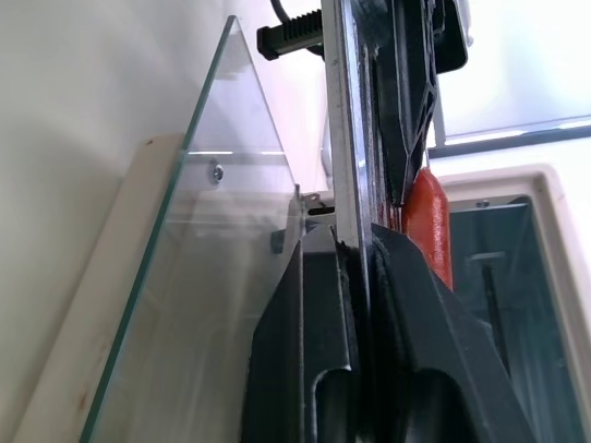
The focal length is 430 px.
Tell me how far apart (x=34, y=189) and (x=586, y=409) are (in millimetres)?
239

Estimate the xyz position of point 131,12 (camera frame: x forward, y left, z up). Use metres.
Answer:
(0.208, 0.081, 0.104)

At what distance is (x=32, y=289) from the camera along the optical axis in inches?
5.44

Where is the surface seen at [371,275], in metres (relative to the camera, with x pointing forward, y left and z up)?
(0.072, -0.012, -0.009)

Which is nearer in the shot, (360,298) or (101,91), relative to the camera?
(360,298)

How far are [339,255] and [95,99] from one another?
151 millimetres

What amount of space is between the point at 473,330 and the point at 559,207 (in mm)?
210

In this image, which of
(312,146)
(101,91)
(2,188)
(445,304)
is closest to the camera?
(445,304)

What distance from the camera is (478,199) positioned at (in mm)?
277

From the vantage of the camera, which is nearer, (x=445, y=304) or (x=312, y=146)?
(x=445, y=304)

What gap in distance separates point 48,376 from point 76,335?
0.01 m

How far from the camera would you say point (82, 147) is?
0.550ft

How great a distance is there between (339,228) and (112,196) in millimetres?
135

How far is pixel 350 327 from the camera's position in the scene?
0.202 ft

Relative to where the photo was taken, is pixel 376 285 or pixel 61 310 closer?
pixel 376 285

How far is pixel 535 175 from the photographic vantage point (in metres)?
0.25

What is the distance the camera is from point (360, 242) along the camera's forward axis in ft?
0.24

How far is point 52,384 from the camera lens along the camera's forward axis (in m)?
0.14

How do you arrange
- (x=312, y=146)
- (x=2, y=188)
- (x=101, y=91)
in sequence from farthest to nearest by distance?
(x=312, y=146) > (x=101, y=91) > (x=2, y=188)

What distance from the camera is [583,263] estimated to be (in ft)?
0.71

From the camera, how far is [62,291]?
0.491 ft

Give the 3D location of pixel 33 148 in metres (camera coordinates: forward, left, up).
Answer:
(0.146, 0.092, 0.025)

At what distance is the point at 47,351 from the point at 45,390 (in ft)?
0.04
